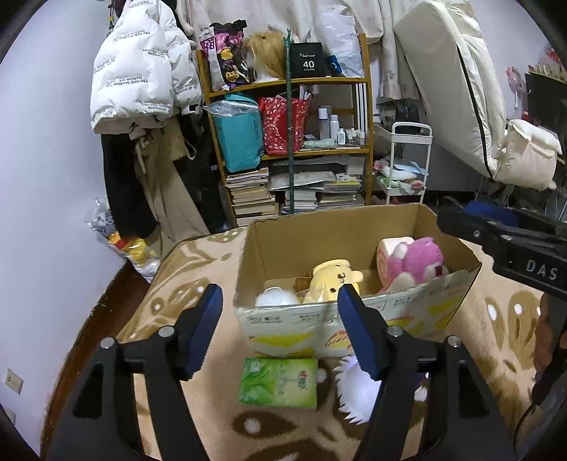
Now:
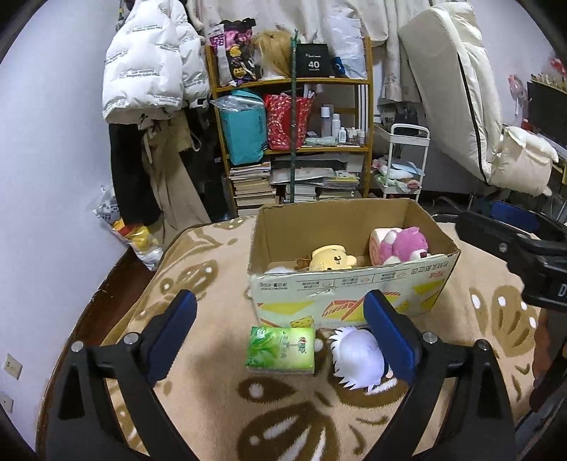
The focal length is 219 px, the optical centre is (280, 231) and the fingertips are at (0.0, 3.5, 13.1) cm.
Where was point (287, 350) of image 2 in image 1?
[285, 386]
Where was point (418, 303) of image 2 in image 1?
[432, 323]
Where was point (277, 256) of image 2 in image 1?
[273, 273]
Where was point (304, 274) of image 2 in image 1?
[301, 306]
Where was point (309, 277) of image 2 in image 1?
[307, 309]
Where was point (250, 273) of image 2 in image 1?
[236, 306]
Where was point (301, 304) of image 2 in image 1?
[299, 336]
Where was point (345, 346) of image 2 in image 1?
[351, 379]
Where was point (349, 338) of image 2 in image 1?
[355, 370]
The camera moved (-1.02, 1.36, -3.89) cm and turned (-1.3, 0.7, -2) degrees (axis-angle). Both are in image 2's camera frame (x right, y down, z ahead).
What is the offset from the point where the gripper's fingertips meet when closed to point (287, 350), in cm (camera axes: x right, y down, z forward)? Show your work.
Match in image 1: (285, 386)
Lens distortion: too large to triangulate
Depth by eye ≈ 21.1 cm
Right of the camera ≈ 0.8 cm
Down from the camera ≈ 12.8 cm
From the fingertips = (right, down, depth) - fingertips = (0.8, 12.8, 21.1) - (0.0, 3.5, 13.1) = (0.8, 9.3, 8.0) cm
Between the fingers? no
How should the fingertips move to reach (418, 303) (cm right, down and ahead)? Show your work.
Match in image 1: (432, 323)
Lens distortion: too large to triangulate
Depth by eye ≈ 23.4 cm
Right of the camera ≈ 18.0 cm
Down from the camera ≈ 9.4 cm
From the fingertips = (right, down, depth) - fingertips = (18.0, 9.4, 23.4) - (0.0, 3.5, 13.1) = (18.0, 5.9, 10.3) cm
Between the fingers? no
